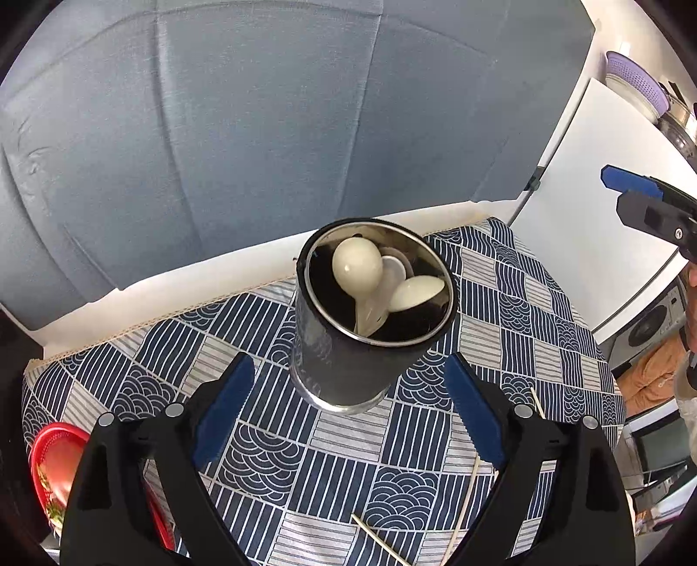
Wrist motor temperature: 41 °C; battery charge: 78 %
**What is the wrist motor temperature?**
41 °C

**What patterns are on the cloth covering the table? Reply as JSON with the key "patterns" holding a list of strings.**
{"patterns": ["stripes", "overlapping wave-like arcs"]}

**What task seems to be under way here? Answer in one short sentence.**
Tableware seems to be getting sorted into a container on the table.

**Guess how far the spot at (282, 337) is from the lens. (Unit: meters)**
0.296 m

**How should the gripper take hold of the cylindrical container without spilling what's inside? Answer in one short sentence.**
Grip it gently around its sides and keep it upright.

